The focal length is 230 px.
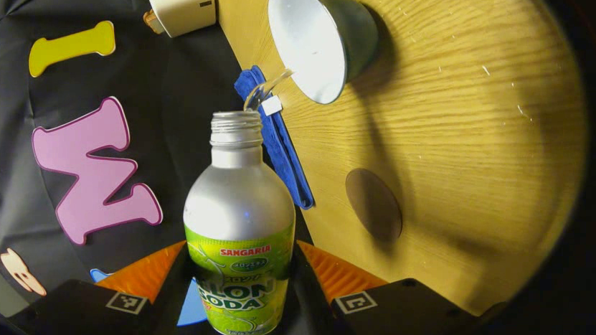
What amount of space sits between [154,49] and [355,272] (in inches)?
23.01

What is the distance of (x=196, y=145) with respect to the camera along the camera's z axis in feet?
1.469

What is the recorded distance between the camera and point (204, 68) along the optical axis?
17.40 inches

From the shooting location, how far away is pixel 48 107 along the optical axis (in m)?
0.281

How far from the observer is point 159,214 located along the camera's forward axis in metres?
0.420

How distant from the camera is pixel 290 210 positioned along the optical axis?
0.108m

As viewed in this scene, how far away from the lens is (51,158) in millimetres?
299

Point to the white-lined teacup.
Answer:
(317, 41)

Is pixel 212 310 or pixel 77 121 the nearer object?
pixel 212 310

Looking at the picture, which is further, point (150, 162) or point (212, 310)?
point (150, 162)

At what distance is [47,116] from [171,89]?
34.8 cm

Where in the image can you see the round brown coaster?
(373, 204)

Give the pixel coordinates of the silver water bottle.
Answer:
[239, 214]

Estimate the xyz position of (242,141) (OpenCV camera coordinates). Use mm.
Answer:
(-24, -13, 98)

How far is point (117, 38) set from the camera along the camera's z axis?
1.124 feet

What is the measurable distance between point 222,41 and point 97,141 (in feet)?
1.327

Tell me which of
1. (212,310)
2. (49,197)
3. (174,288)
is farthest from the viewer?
(49,197)

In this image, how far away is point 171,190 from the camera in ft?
1.413

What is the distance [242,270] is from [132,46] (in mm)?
585

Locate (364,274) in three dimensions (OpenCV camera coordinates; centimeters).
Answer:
(3.5, 5.8, 9.7)
